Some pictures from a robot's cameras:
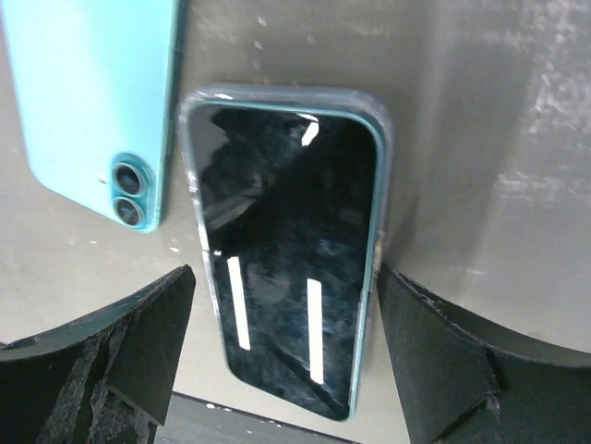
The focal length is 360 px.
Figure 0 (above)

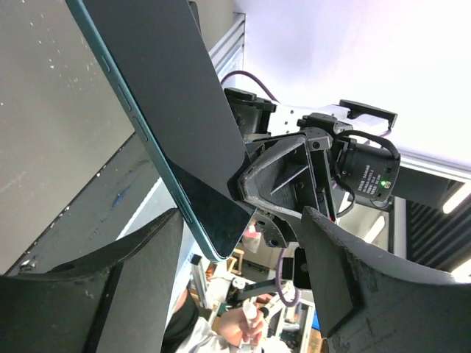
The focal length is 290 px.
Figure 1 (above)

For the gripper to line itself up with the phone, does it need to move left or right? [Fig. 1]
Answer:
left
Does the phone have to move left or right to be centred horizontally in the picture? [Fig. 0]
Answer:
right
